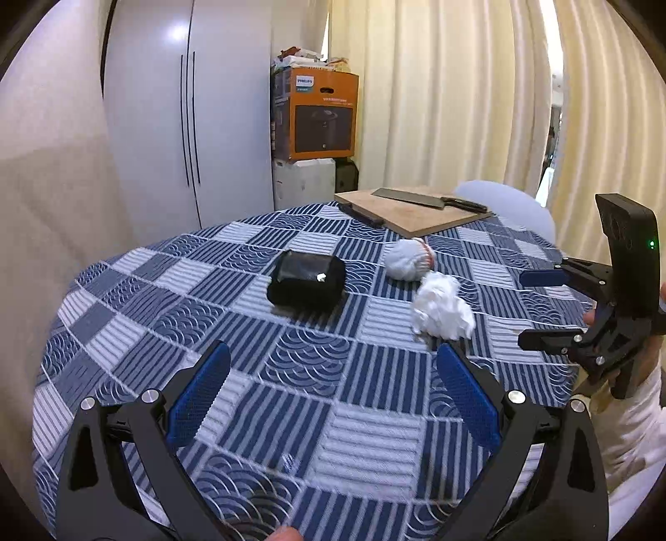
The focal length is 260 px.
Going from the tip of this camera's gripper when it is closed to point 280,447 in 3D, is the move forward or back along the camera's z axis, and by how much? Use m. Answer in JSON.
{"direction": "forward", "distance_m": 0.022}

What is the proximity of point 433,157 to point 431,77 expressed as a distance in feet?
1.322

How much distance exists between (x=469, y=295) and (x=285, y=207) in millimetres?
1383

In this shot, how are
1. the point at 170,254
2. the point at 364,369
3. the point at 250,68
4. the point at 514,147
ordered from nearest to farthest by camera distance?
the point at 364,369 → the point at 170,254 → the point at 514,147 → the point at 250,68

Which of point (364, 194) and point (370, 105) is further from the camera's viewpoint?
point (370, 105)

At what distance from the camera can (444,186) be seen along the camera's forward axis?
106.0 cm

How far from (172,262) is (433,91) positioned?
1.215m

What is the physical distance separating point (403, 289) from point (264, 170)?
4.627 ft

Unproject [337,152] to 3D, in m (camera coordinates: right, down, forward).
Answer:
(0.039, -0.699, 1.394)

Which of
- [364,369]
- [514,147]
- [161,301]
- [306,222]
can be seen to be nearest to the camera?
[364,369]

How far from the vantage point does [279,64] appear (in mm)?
1090

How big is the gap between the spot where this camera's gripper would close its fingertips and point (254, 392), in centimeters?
11.2

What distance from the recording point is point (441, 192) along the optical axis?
0.687 metres

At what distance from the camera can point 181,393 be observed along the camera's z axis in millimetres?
68

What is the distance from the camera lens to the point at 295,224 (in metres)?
0.486

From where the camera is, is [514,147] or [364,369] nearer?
[364,369]

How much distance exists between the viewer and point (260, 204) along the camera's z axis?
5.127 feet

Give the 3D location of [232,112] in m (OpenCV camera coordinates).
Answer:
(-0.559, -0.893, 1.168)

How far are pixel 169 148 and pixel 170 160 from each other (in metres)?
0.070

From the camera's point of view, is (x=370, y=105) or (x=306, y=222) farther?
(x=370, y=105)

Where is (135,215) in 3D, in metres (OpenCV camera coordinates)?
(-1.098, -0.311, 1.099)

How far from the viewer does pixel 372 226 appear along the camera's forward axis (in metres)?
0.477

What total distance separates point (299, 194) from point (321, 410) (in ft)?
4.368

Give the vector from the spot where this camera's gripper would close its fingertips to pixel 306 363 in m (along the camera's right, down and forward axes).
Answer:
(-0.023, 0.050, 0.091)

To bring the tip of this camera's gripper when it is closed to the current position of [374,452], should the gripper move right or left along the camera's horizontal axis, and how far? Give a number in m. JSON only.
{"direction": "right", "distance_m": 0.032}

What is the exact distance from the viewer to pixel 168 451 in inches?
1.69

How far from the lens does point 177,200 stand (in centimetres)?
123.5
